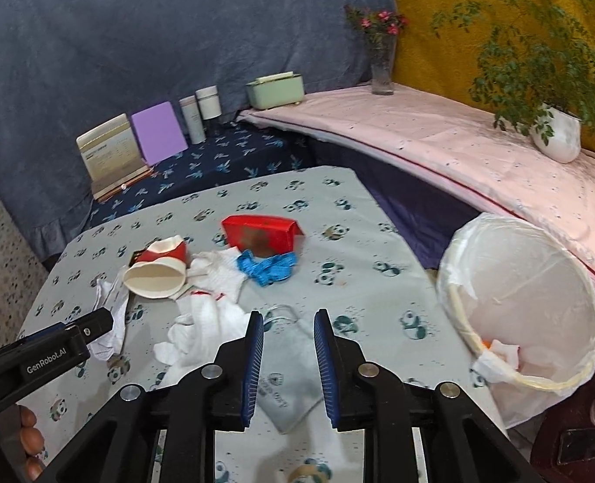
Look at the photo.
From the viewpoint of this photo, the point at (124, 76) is 0.673 metres away.
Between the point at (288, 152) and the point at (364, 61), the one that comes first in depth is the point at (288, 152).
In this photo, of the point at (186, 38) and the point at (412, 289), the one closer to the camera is the point at (412, 289).
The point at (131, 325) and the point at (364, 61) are 1.345 metres apart.
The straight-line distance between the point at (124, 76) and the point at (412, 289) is 1.049 metres.
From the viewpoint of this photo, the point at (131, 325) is 0.274 metres away.
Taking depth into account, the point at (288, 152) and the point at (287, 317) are 0.662 metres apart.
